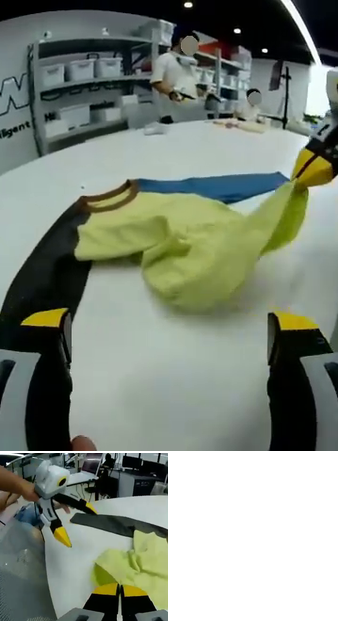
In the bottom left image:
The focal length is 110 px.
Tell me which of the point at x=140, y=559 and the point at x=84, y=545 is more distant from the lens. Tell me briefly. The point at x=84, y=545 is the farther one.
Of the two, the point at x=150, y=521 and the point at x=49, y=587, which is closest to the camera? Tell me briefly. The point at x=49, y=587 is nearer.
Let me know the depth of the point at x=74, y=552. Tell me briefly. Approximately 33.9 centimeters.
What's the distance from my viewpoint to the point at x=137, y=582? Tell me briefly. Looks like 22.7 centimeters.
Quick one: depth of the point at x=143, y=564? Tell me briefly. 23.6 centimeters, roughly.
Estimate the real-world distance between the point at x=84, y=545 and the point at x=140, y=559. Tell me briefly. roughly 19.0 centimeters
